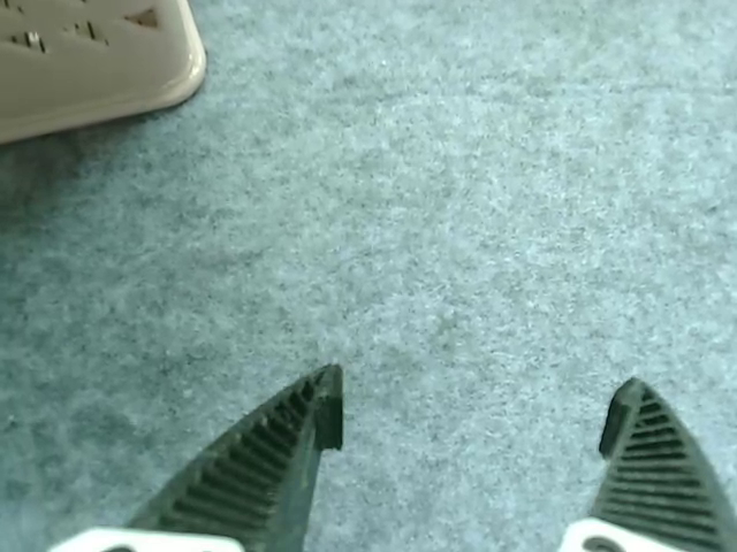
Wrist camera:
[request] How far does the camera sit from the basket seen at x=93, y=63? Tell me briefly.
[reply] Approximately 16.3 cm.
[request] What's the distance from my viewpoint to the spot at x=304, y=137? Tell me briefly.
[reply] Estimated at 18.4 cm.
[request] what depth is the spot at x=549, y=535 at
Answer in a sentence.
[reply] The depth is 15.6 cm.
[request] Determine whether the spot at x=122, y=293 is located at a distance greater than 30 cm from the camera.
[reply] No.
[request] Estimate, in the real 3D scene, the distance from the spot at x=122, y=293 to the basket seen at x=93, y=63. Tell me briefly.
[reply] roughly 7.3 cm
